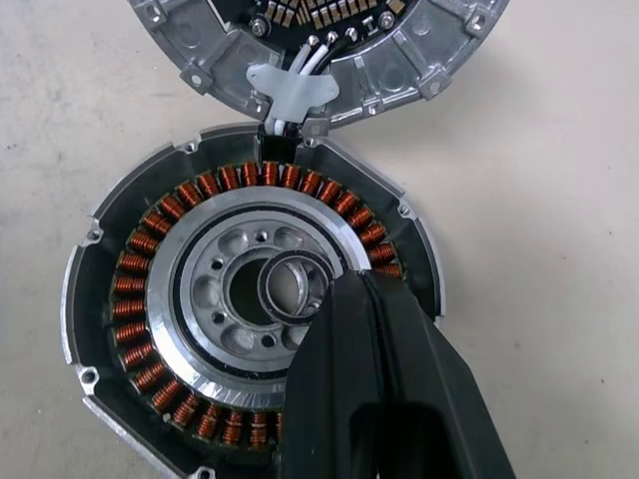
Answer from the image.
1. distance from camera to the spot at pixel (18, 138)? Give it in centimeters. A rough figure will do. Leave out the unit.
13
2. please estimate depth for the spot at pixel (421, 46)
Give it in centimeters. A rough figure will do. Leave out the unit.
10
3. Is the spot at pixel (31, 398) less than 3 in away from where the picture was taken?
No
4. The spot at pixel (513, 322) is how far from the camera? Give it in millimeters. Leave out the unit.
131
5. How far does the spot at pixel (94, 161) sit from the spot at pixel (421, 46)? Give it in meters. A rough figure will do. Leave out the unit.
0.11
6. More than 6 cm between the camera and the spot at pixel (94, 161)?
Yes
